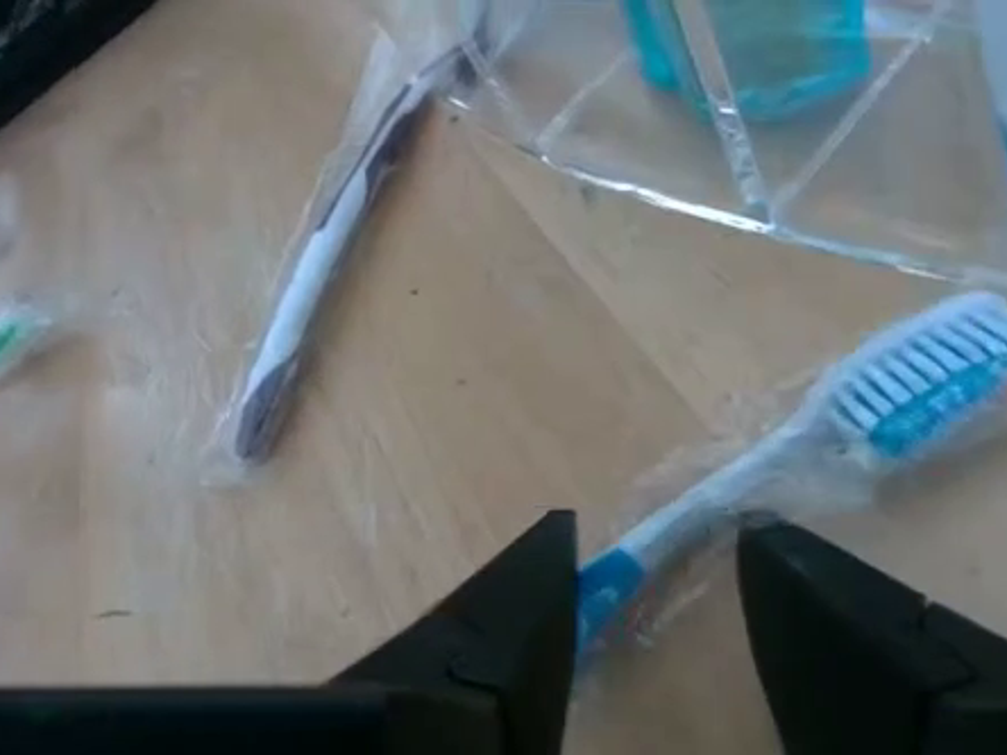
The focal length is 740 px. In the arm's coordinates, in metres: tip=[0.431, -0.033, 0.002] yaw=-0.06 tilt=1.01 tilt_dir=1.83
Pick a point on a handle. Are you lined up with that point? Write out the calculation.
Handle: pixel (618, 583)
Spot straight below the gripper: (659, 539)
Gap right in the image ≈ -0.007 m
Gap up in the image ≈ -0.006 m
Image right, in the arm's axes = (cos(yaw), sin(yaw)) = (cos(-0.06), sin(-0.06)) = (0.998, -0.060)
Image up, in the arm's axes = (-sin(yaw), cos(yaw)) = (0.060, 0.998)
Move = gap right · image right + gap up · image up = -0.007 · (0.998, -0.060) + (-0.006) · (0.060, 0.998) = (-0.007, -0.006) m
New position = tip + move = (0.431, -0.033) + (-0.007, -0.006) = (0.424, -0.039) m
Length of the move = √((-0.007)² + (-0.006)²) = 0.009 m
Lined up (within 0.02 m)? 0.009 < 0.02, so yes
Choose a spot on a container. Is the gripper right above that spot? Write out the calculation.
Container: pixel (881, 137)
Spot straight below the gripper: (659, 539)
Gap right in the image ≈ 0.047 m
Gap up in the image ≈ 0.072 m
Image right, in the arm's axes = (cos(yaw), sin(yaw)) = (cos(-0.06), sin(-0.06)) = (0.998, -0.060)
Image up, in the arm's axes = (-sin(yaw), cos(yaw)) = (0.060, 0.998)
Move = gap right · image right + gap up · image up = 0.047 · (0.998, -0.060) + 0.072 · (0.060, 0.998) = (0.051, 0.069) m
New position = tip + move = (0.431, -0.033) + (0.051, 0.069) = (0.482, 0.036) m
Length of the move = √(0.051² + 0.069²) = 0.086 m
Lined up (within 0.02 m)? 0.086 ≥ 0.02, so no
